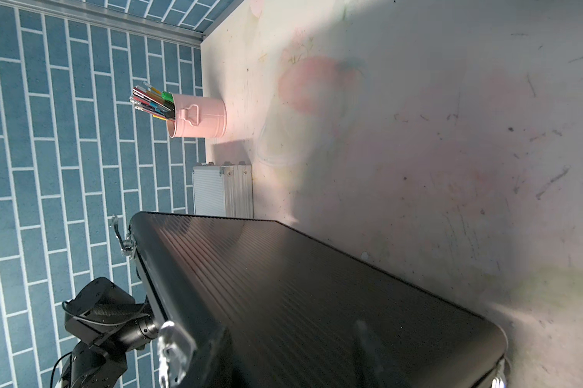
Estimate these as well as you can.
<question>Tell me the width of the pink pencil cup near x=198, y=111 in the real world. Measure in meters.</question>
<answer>Around 0.110 m.</answer>
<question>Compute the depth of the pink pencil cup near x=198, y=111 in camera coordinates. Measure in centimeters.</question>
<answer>Around 56.9 cm.</answer>
